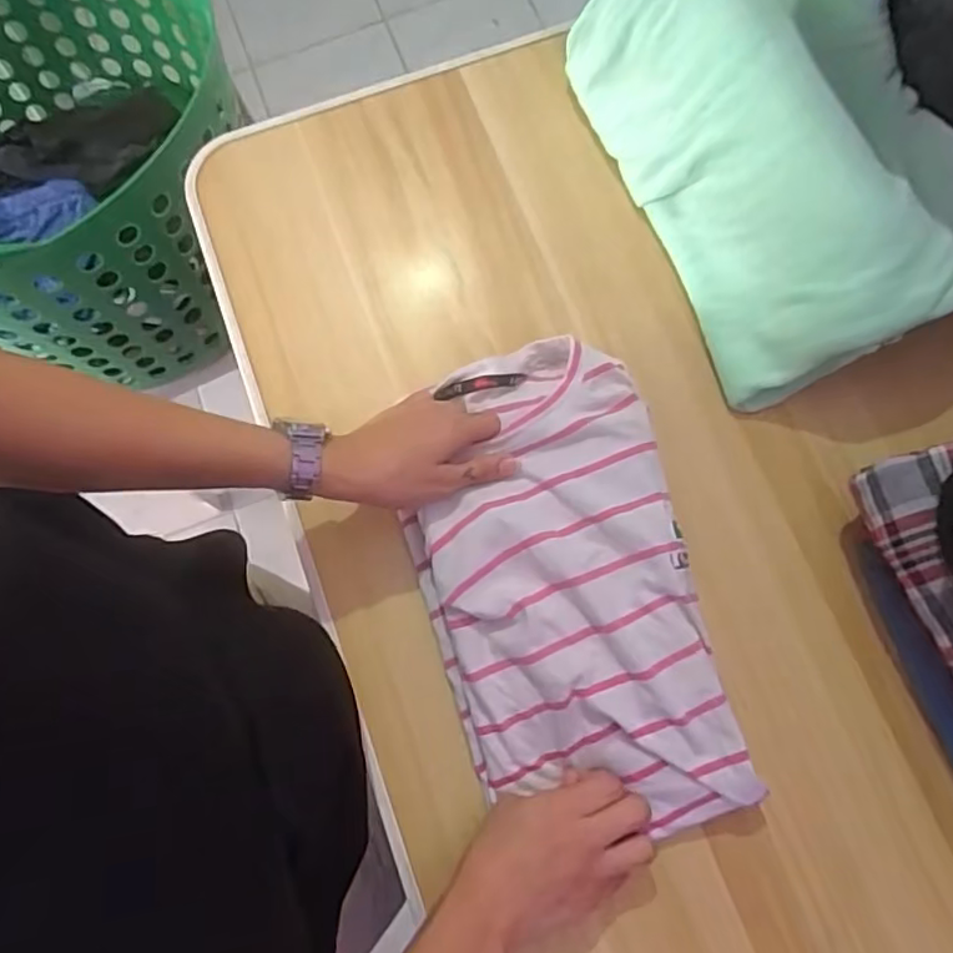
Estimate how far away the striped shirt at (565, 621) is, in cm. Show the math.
Endpoints: (508, 354), (660, 841)
True size ≈ 32.5 cm
Apparent size = √((660 − 508)² + (841 − 354)²) = 510 px
Focal length ≈ 730 px
Depth = focal length × true size ÷ apparent size = 730 × 32.5 ÷ 510 = 46.5 cm
